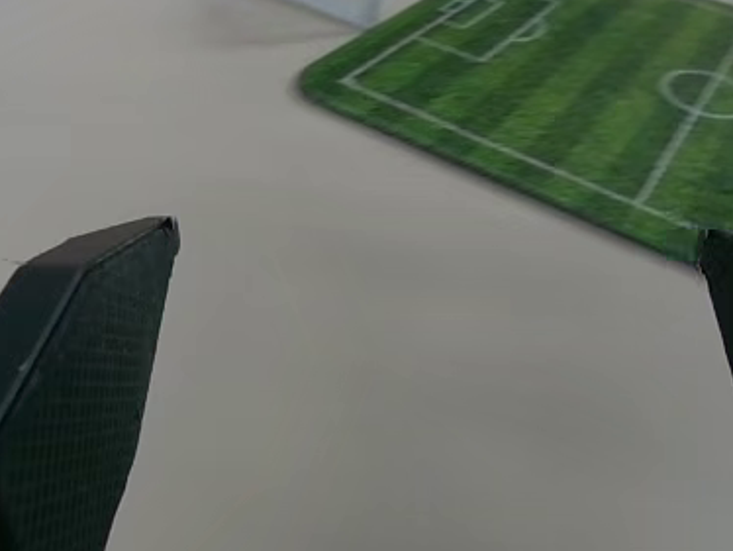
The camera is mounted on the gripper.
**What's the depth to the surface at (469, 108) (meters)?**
0.253

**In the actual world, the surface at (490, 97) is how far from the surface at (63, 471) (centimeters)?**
21.7

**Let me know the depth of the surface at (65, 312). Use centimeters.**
7.0

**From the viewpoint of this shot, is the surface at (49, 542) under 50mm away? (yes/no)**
No

